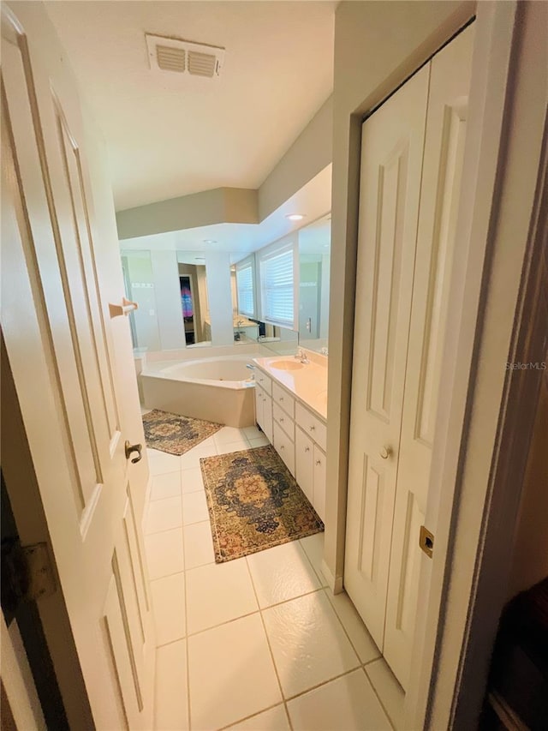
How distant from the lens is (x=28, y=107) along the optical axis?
1.74ft

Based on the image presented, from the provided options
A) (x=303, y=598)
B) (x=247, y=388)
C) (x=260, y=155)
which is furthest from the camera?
(x=247, y=388)

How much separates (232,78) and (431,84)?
969 millimetres

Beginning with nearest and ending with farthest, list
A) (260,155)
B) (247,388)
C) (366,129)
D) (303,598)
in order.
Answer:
(366,129) → (303,598) → (260,155) → (247,388)

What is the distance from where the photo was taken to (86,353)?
2.46 ft

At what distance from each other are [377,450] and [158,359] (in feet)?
12.7

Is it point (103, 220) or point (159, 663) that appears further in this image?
point (103, 220)

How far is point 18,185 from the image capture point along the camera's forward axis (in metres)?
0.47

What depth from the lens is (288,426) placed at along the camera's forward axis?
2309 mm

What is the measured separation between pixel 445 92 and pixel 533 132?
501mm

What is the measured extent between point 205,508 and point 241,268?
148 inches

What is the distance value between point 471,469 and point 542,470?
0.47ft

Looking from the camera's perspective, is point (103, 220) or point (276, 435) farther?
point (276, 435)

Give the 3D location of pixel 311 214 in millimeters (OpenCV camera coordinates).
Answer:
(312, -1261, 2412)

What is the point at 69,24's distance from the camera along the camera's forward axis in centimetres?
100

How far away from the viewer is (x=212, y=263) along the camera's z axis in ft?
14.4

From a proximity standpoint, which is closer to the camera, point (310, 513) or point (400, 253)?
point (400, 253)

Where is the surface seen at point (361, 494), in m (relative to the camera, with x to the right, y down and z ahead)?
(0.39, 0.57, 1.28)

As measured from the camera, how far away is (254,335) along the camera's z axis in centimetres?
464

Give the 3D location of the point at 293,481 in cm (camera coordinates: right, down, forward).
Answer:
(16, 97, 243)

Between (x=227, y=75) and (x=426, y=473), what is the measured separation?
1.79 metres

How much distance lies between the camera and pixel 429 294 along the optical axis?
2.72 ft

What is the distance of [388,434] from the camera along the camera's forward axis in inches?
41.6
